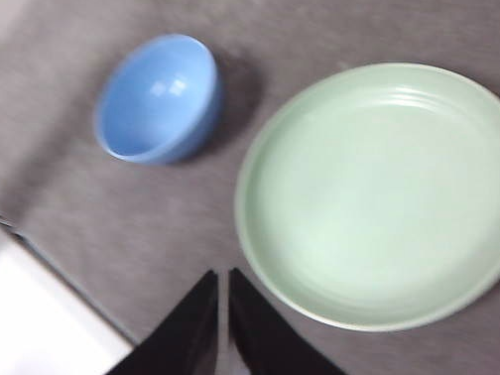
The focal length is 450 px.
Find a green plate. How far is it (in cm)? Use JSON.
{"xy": [384, 203], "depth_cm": 32.4}
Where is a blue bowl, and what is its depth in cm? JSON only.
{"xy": [159, 108], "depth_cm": 47.3}
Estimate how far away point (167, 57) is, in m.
0.456
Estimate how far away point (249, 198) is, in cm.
35.9
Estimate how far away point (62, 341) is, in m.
0.424
